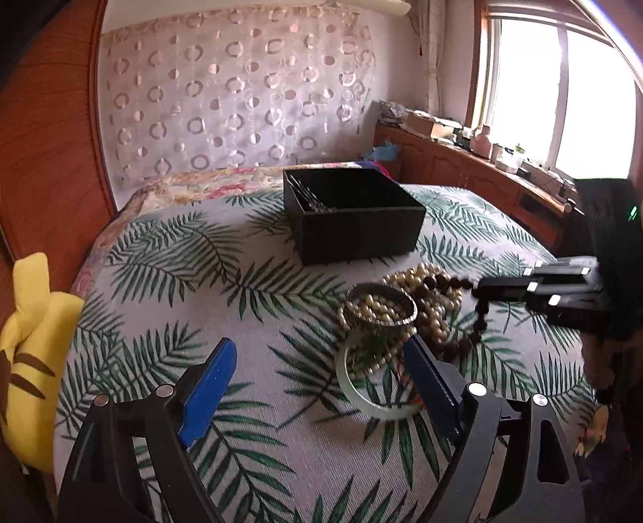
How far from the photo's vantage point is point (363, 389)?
0.486 feet

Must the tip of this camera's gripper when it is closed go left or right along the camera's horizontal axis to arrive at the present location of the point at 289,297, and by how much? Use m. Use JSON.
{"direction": "left", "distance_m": 0.026}

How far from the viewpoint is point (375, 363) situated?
0.529 feet

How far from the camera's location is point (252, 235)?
27.4 cm

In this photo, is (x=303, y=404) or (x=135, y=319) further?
(x=135, y=319)

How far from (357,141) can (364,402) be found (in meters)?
2.327

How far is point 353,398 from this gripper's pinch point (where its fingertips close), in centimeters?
4.5

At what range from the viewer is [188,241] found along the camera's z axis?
26.1cm

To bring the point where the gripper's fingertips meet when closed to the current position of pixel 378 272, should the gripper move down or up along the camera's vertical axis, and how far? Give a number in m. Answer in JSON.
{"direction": "up", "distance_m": 0.036}

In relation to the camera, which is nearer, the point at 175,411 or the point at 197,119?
the point at 175,411

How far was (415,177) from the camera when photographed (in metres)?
1.721

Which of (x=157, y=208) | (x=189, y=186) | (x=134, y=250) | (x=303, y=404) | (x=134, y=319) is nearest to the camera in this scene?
(x=303, y=404)

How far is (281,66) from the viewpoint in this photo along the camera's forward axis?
1.427 m

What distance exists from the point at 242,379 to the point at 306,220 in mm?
132

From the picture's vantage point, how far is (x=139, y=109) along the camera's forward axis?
1.214 meters

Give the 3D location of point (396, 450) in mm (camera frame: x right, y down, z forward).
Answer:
(45, 106, 115)

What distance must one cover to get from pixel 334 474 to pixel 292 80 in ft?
7.268

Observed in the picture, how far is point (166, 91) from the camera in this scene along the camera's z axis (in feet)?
4.039

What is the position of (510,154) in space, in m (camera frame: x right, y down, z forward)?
(1.311, -0.825, 1.175)

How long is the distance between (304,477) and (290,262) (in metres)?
0.188

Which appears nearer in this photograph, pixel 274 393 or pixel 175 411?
pixel 175 411

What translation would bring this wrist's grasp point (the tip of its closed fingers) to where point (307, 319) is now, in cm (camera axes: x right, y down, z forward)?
(-1.0, 0.1, 6.0)

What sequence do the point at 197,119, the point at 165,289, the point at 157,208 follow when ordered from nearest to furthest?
the point at 165,289
the point at 157,208
the point at 197,119

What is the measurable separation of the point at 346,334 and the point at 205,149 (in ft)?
6.823

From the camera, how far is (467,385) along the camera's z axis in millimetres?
69

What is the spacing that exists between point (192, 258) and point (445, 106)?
234.7 cm

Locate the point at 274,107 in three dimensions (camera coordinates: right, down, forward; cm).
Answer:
(-38.0, -135.8, 165.8)
